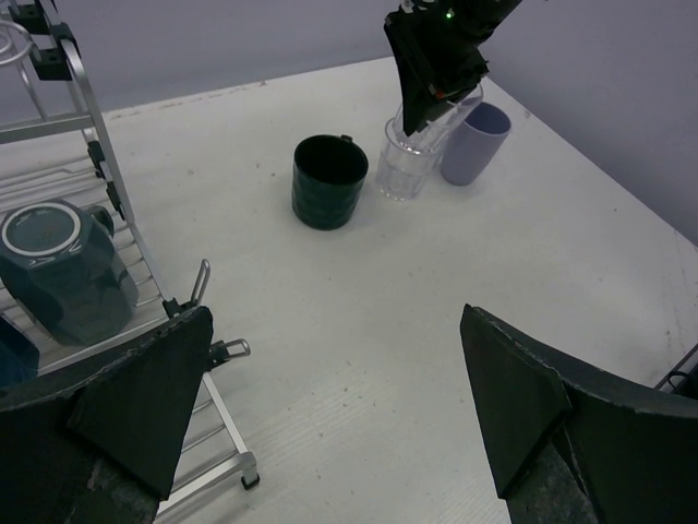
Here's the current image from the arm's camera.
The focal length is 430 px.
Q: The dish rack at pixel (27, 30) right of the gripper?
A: no
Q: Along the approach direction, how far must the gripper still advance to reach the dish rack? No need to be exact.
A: 257mm
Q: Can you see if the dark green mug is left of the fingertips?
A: yes
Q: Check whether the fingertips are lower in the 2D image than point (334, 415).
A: no
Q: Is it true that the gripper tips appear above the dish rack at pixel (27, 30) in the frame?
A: no
